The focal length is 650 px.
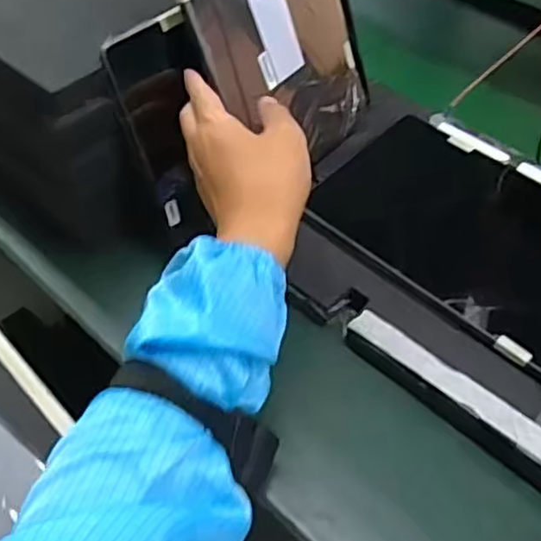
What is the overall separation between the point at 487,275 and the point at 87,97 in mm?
513

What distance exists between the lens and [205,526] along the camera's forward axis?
0.325 metres

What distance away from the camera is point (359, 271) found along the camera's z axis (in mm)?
519

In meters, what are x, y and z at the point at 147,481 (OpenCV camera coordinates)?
(-0.058, 0.098, 0.311)

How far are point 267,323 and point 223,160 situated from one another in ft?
0.369

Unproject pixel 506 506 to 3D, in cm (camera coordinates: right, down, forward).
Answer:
(15.7, 15.6, 45.9)

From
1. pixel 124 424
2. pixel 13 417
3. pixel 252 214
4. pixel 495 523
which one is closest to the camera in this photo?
pixel 124 424

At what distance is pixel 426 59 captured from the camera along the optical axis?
0.991 metres

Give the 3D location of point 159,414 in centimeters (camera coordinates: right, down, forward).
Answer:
(-5.7, 7.3, 33.2)

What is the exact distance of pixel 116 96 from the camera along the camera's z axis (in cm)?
46.2

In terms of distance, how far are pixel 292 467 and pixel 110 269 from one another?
215 mm

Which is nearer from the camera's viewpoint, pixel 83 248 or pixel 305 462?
pixel 305 462

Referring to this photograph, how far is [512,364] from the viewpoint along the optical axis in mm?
477

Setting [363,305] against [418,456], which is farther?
[363,305]

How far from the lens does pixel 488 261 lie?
76.2 centimetres

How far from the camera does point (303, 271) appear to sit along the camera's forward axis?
52.5 centimetres

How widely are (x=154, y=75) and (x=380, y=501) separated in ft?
1.108

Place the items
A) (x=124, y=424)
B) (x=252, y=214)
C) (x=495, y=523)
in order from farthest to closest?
1. (x=495, y=523)
2. (x=252, y=214)
3. (x=124, y=424)

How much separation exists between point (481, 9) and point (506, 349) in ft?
2.062

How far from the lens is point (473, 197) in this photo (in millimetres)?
751

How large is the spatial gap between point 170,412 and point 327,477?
6.41 inches

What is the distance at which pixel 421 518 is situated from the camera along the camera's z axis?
1.445 ft

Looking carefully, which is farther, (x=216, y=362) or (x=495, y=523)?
(x=495, y=523)
